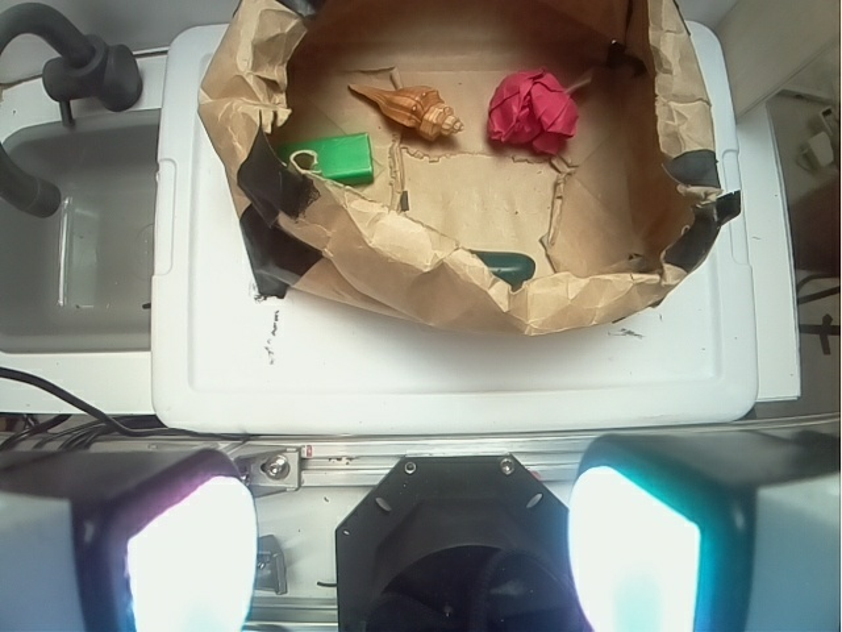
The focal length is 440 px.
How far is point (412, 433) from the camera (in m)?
0.296
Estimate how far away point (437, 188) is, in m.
0.293
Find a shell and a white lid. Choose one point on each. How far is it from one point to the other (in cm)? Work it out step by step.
Shell: at (408, 108), depth: about 27.6 cm
White lid: at (461, 375), depth: about 29.3 cm
Difference across the image: about 17.8 cm
Depth difference = 29.3 - 27.6 = 1.7 cm
Straight-line distance = sqrt(difference across the image^2 + depth difference^2) = sqrt(17.8^2 + 1.7^2) = 17.9 cm
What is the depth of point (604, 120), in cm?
28.6
